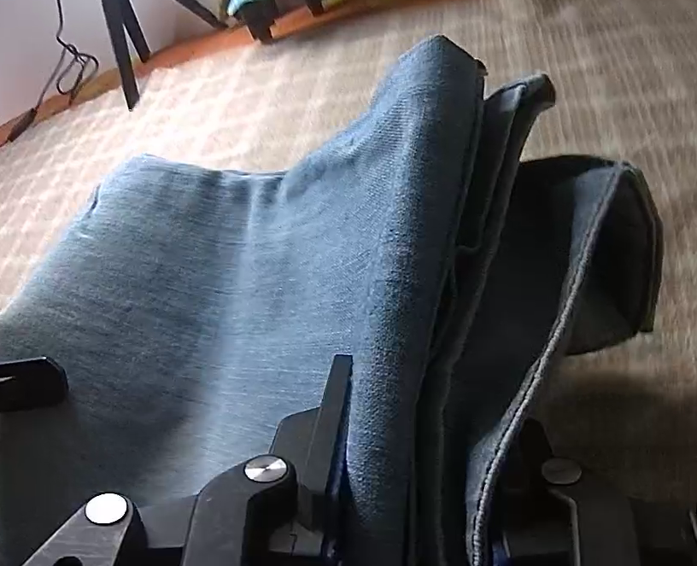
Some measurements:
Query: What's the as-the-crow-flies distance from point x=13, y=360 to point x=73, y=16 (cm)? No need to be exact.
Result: 55 centimetres
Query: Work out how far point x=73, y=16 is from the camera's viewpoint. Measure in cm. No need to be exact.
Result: 53 centimetres
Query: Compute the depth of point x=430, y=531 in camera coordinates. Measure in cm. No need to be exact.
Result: 8 centimetres
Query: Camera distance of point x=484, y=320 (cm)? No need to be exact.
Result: 9 centimetres
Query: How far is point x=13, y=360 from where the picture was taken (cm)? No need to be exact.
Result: 17 centimetres
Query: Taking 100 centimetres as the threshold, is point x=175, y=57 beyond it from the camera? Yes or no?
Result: No
